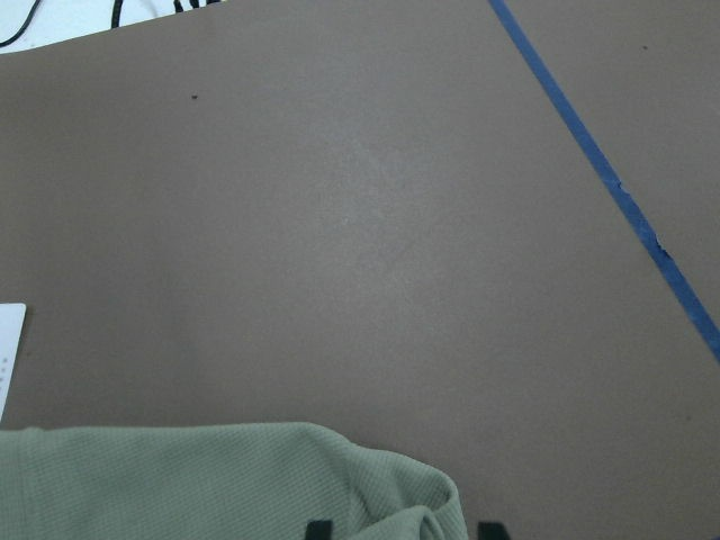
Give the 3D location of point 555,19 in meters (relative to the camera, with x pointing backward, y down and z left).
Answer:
(-0.353, -0.169, -0.132)

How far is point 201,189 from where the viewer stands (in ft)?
0.973

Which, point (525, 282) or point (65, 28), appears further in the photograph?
point (65, 28)

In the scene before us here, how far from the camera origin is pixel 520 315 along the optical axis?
264mm

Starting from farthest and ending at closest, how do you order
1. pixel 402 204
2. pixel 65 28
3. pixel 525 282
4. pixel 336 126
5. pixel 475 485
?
pixel 65 28, pixel 336 126, pixel 402 204, pixel 525 282, pixel 475 485

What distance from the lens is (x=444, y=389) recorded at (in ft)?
0.816

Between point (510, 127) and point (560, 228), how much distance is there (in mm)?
73

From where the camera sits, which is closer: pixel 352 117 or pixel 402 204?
pixel 402 204

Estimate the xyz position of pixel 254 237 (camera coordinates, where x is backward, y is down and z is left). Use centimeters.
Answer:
(-28.2, -1.7, 5.8)

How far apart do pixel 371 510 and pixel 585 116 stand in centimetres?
25.5

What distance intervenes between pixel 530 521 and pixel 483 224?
147 mm

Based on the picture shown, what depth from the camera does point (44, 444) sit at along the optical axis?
0.775 feet

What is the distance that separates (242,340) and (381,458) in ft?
0.290

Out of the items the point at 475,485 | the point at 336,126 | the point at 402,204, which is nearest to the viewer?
the point at 475,485

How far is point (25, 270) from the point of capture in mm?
274

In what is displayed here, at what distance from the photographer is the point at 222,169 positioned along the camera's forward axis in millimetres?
303

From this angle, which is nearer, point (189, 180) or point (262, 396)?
point (262, 396)

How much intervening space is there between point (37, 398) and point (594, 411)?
0.263m

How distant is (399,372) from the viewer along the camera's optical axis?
252 mm

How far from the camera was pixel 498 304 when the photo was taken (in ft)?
0.875

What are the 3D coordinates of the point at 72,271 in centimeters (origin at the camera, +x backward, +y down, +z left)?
(-27.4, 0.2, 15.2)

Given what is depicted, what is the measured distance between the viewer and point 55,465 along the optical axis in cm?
23.3

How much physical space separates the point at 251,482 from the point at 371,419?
0.060 m
